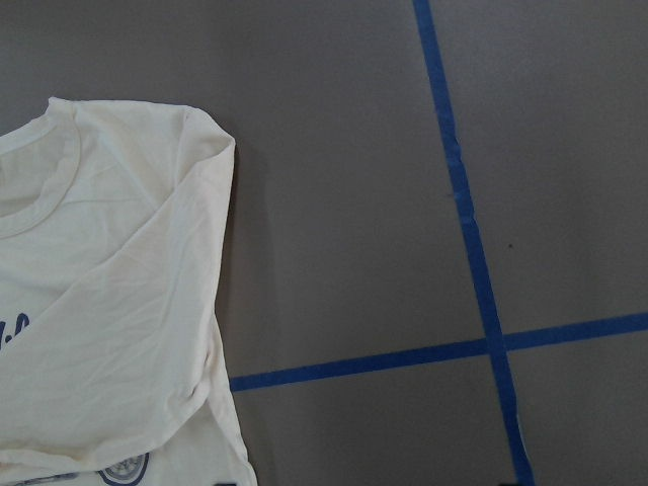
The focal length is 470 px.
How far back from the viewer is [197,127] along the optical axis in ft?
1.086

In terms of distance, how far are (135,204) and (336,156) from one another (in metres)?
0.160

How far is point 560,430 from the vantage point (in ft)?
0.903

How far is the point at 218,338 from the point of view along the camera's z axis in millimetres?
330

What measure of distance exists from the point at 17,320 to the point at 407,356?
1.028 ft

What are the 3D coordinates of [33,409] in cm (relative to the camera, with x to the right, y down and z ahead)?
(-22.9, 13.2, 36.6)

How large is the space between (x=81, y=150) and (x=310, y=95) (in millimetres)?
191

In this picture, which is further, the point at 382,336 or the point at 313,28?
the point at 313,28

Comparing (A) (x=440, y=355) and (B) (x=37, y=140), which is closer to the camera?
(A) (x=440, y=355)

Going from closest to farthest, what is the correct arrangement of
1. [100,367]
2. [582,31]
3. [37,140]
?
[582,31] → [100,367] → [37,140]

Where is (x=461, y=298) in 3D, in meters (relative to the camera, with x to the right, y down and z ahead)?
(0.085, 0.036, 0.293)

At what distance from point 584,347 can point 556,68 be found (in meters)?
0.168

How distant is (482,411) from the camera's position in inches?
11.30

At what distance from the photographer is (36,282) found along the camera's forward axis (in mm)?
375

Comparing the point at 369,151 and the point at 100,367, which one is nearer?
the point at 369,151

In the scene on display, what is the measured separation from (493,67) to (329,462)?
0.905ft

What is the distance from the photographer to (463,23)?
299 millimetres

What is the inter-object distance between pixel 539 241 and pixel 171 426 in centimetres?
26.6

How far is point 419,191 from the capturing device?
11.90 inches

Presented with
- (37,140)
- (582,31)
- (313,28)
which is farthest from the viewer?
(37,140)

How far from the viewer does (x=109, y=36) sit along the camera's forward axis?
14.55 inches

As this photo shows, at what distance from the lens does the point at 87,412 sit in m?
0.353

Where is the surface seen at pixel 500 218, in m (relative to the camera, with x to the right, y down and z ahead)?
(0.108, -0.014, 0.289)
